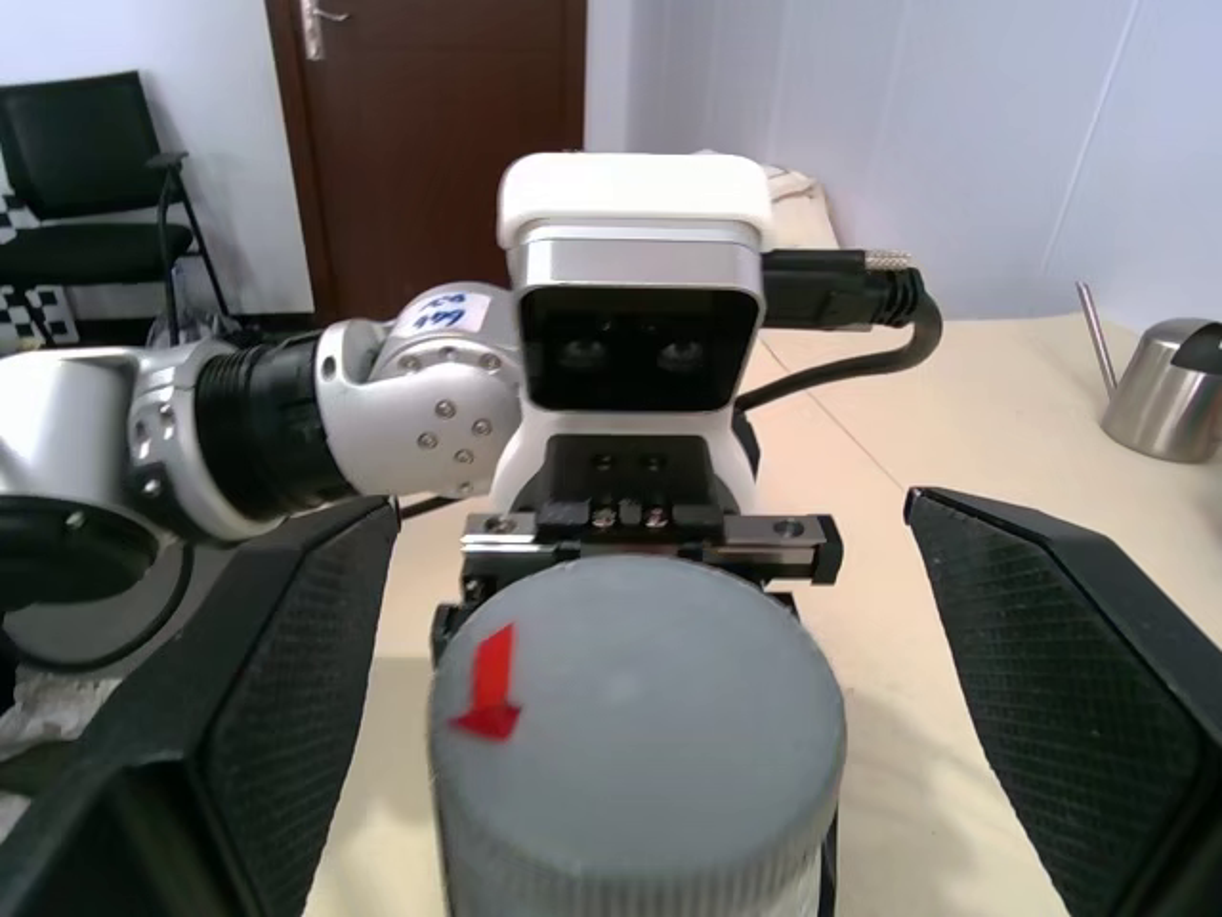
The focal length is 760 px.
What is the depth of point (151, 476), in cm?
21.4
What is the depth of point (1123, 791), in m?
0.063
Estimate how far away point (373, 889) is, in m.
0.259
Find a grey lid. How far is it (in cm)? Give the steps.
Position in the image: (673, 755)
Edge pixels: (430, 734), (844, 734)
Size in the image = 844 - 430 = 414 px
Real size ≈ 4.3 cm
Depth = focal length * real size / size in the image = 760 * 4.3 / 414 = 7.9 cm
